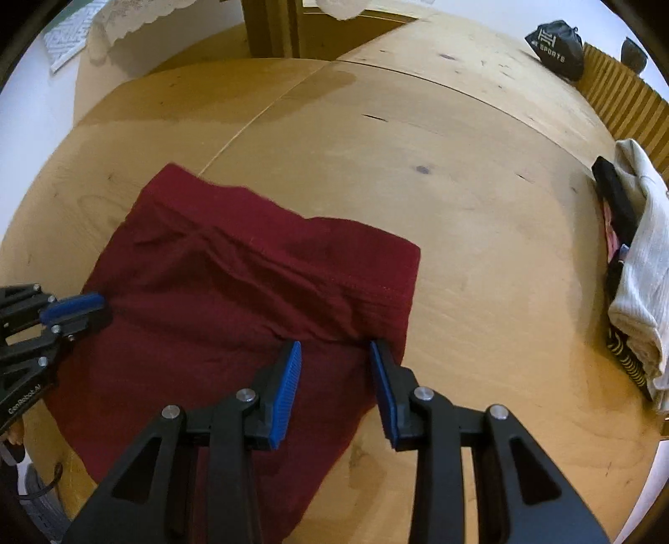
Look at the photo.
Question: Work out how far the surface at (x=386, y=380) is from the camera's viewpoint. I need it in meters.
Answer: The surface at (x=386, y=380) sits about 0.090 m away.

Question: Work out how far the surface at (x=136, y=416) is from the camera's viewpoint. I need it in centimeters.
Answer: Roughly 10.9 cm from the viewpoint.

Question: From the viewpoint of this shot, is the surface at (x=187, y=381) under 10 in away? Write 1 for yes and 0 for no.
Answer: 1

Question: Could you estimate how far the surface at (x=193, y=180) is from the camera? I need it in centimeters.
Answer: Roughly 16.4 cm.

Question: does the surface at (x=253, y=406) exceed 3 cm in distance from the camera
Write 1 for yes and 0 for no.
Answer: 1

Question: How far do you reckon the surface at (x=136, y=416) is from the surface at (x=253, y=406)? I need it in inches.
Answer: About 4.5 in.

